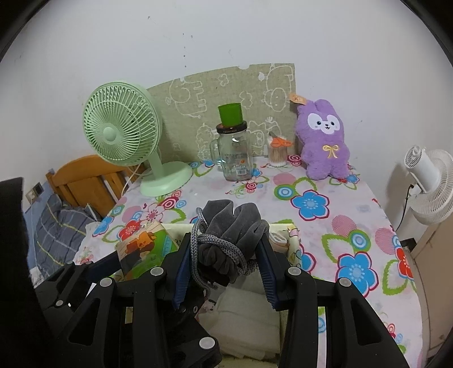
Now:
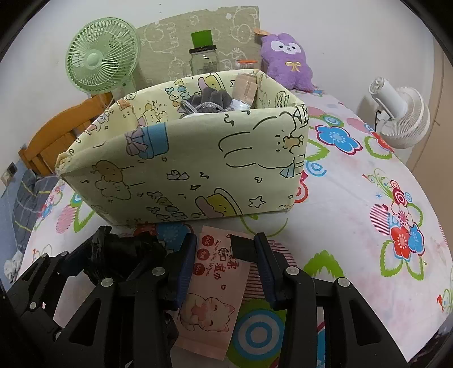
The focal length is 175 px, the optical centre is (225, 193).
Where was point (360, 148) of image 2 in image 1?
[376, 285]
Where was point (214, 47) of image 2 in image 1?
[244, 125]
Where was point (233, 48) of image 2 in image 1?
[266, 118]
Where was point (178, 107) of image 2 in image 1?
hidden
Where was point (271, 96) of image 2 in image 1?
hidden
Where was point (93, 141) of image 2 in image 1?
hidden
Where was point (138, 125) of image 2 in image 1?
hidden
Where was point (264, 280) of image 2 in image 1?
on the gripper
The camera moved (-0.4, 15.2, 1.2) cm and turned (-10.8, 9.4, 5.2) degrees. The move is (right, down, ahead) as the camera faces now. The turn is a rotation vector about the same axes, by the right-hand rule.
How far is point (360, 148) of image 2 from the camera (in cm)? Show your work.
Match in image 1: (376, 285)
Lens distortion: too large to triangulate
Depth by eye ≈ 20.2 cm
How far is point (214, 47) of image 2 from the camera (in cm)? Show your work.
Match in image 1: (244, 125)
Lens distortion: too large to triangulate
Depth by eye ≈ 32.0 cm
